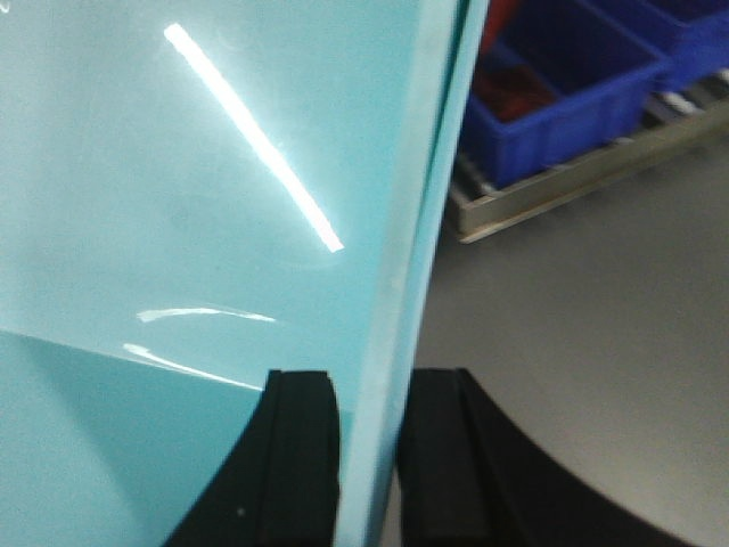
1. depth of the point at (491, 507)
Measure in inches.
approx. 3.0 inches
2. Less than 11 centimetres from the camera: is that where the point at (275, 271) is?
no
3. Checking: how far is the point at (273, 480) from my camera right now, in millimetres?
approx. 80 millimetres
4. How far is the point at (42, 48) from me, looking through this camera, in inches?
approx. 8.2 inches
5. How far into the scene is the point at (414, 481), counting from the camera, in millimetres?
approx. 84 millimetres
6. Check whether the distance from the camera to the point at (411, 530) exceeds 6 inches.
no
